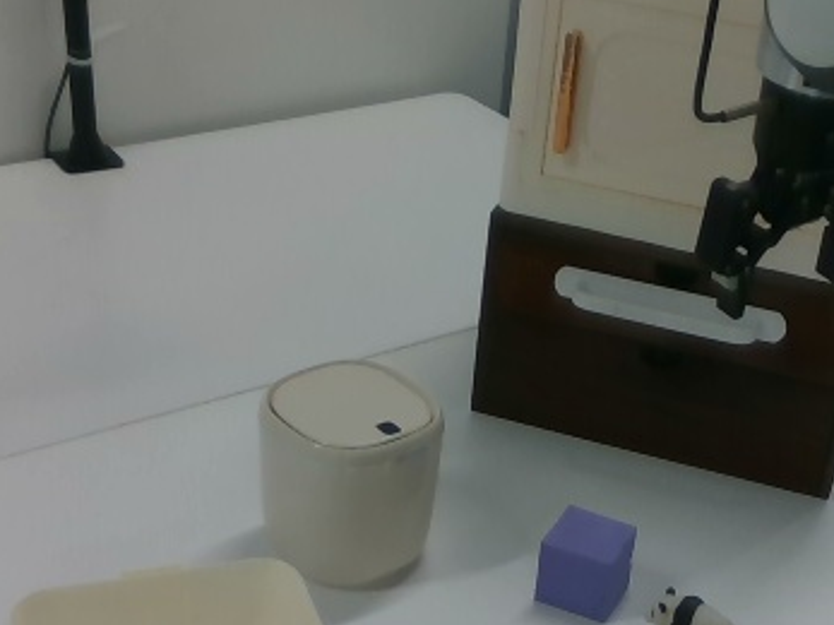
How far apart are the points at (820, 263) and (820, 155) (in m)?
0.144
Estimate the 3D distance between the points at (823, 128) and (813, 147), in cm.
1.4
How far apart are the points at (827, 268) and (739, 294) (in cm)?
9.4
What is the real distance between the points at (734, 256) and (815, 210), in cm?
7.1
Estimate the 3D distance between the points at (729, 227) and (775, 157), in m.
0.053
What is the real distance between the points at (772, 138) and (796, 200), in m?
0.048
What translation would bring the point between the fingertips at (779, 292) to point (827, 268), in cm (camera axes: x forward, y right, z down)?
1.5, 3.8, -1.9
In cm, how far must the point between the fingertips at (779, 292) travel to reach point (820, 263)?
4.5
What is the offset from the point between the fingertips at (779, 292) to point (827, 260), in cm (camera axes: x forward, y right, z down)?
1.2, 3.7, -2.4
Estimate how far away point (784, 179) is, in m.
0.956
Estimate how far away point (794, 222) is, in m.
0.987
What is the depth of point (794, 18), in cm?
76.0
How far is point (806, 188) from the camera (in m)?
0.973
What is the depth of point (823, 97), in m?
0.914
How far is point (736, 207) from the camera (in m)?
0.944
